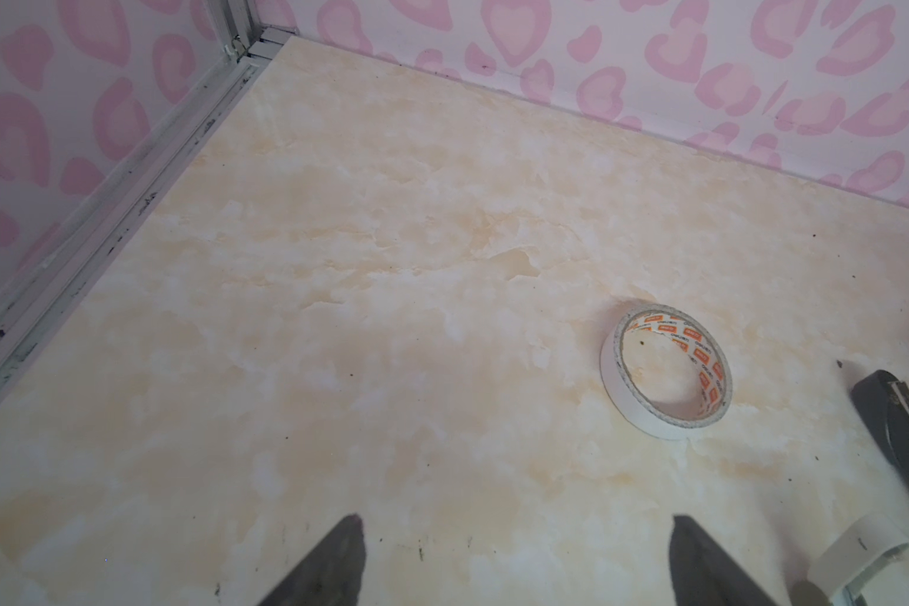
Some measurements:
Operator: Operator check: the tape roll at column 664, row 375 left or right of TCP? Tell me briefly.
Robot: Right for the tape roll at column 664, row 375.
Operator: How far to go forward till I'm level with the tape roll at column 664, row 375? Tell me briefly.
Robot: Still 18.9 cm.
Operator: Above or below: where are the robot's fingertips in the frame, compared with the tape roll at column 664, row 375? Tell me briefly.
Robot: In the frame, the robot's fingertips are below the tape roll at column 664, row 375.
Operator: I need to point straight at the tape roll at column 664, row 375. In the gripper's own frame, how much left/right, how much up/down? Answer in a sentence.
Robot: Go 11.9 cm to the right and 9.0 cm down.
